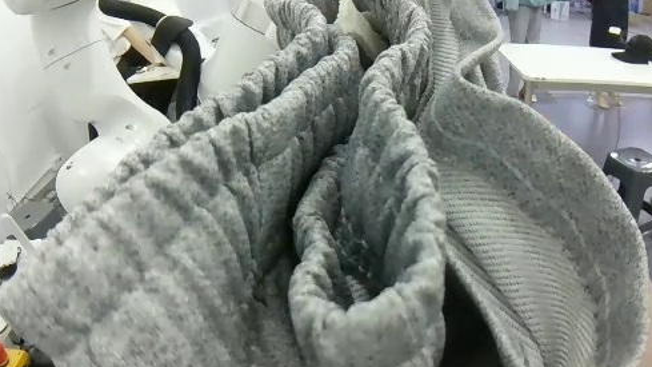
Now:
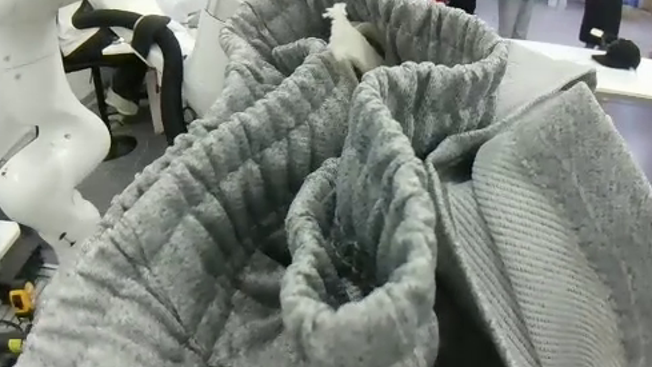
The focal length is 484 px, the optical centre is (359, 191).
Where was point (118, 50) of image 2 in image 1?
[142, 78]
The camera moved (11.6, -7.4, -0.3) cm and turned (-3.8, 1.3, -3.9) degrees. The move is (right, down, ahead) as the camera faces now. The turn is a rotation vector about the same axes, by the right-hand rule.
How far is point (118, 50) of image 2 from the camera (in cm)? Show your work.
Match in image 1: (142, 78)
Lens distortion: too large to triangulate
Estimated depth ~ 211.6 cm
